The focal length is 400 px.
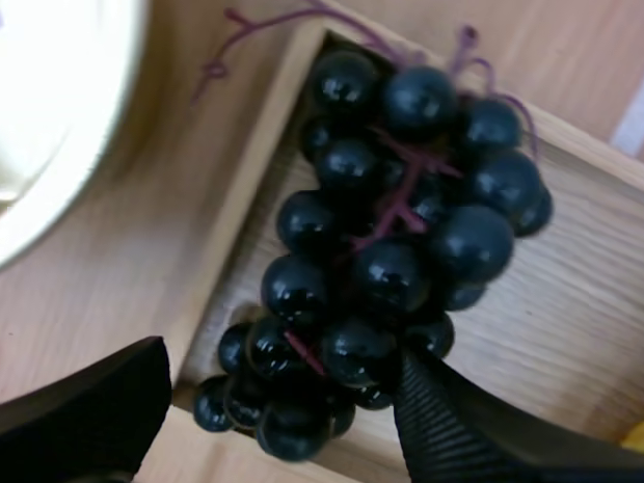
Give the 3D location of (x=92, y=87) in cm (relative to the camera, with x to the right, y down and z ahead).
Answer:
(-4.9, -3.3, 8.6)

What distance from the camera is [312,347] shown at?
118 millimetres

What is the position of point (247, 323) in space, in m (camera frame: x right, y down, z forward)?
(-0.029, 0.032, 0.157)

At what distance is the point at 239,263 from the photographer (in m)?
0.16

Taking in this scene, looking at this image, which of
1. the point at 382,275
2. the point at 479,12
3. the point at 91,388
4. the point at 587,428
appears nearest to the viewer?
the point at 91,388

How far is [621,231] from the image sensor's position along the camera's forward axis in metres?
0.15

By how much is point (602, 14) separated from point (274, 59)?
125mm

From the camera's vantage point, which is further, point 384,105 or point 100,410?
point 384,105

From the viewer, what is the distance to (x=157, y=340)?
0.11m

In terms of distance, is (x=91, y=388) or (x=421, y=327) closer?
(x=91, y=388)

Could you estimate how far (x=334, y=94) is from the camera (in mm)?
114

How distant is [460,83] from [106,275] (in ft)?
0.52

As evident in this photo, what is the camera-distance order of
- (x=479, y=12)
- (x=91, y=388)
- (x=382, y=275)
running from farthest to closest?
(x=479, y=12) → (x=382, y=275) → (x=91, y=388)

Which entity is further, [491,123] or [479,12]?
[479,12]

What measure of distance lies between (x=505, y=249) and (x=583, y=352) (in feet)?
0.34

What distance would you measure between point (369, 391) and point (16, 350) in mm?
161

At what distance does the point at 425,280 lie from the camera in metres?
0.11

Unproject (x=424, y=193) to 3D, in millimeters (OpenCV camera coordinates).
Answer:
(32, -15, 124)

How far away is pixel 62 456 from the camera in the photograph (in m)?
0.07

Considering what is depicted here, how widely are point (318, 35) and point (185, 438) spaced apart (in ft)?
0.58

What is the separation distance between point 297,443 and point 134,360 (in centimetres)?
5.1

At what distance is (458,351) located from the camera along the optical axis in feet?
0.55

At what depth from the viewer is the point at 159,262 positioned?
0.17 metres
